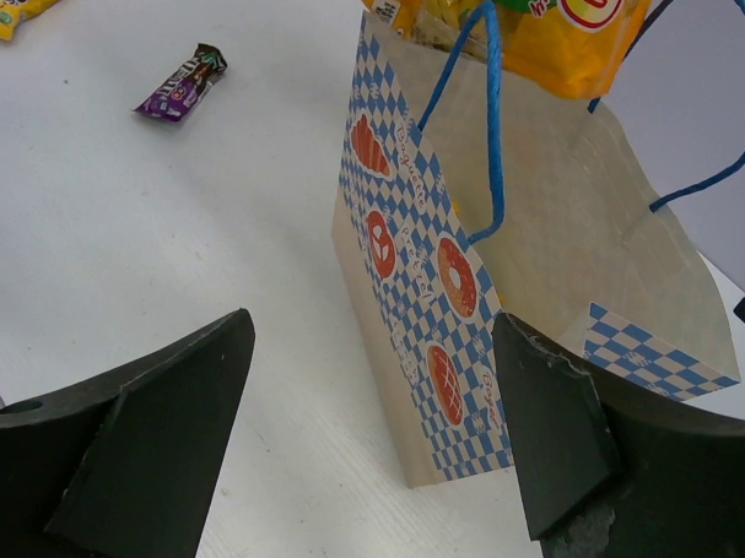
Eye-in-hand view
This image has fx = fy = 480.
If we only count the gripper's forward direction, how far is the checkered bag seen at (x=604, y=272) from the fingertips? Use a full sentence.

The approach depth from the fingertips to the checkered bag seen at (x=604, y=272) is about 13.4 centimeters.

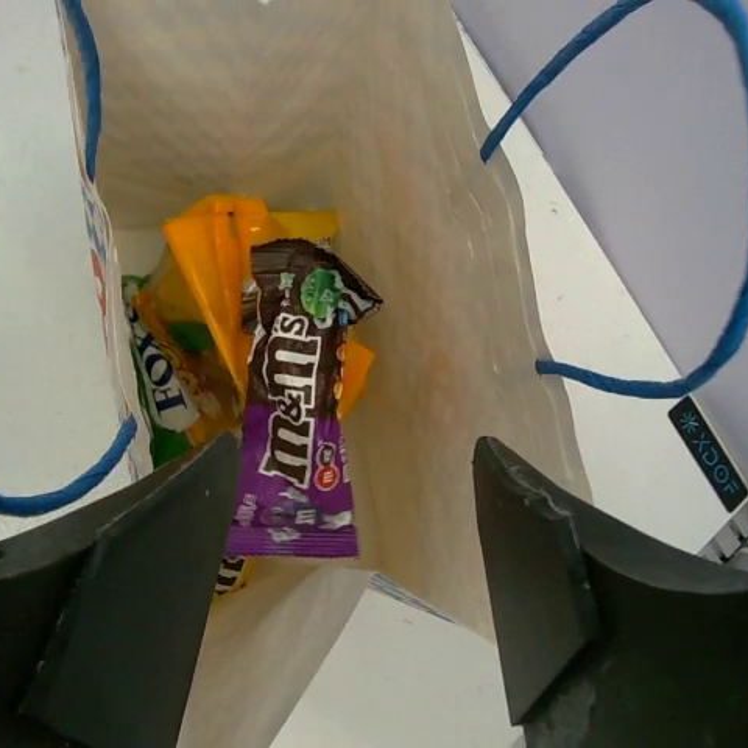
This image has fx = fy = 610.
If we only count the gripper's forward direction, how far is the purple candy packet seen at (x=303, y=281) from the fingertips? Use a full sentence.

The approach depth from the fingertips to the purple candy packet seen at (x=303, y=281) is about 12.4 centimeters.

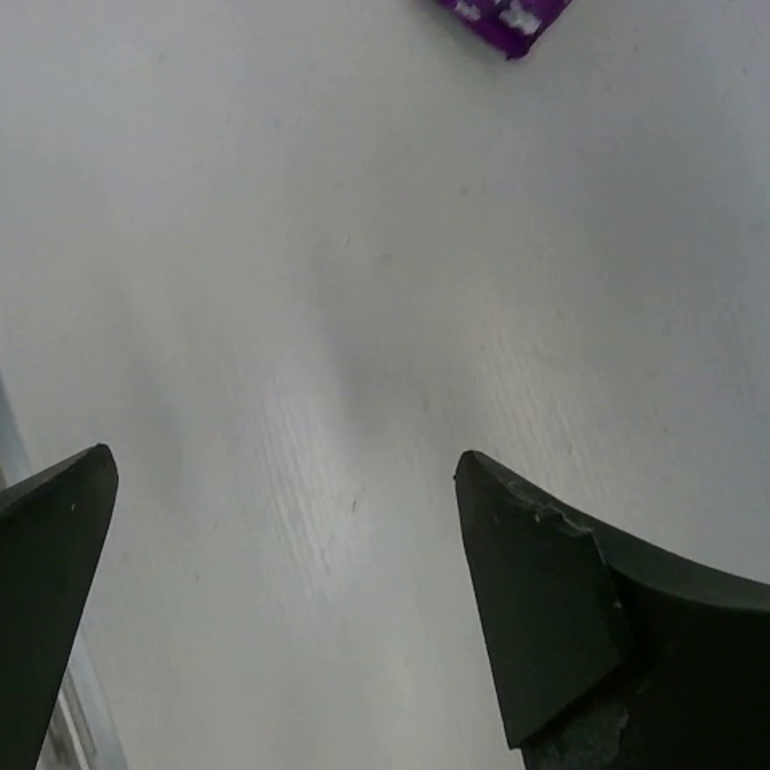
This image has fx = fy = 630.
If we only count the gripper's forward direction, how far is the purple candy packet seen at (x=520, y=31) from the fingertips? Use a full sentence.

The approach depth from the fingertips to the purple candy packet seen at (x=520, y=31) is about 18.5 centimeters.

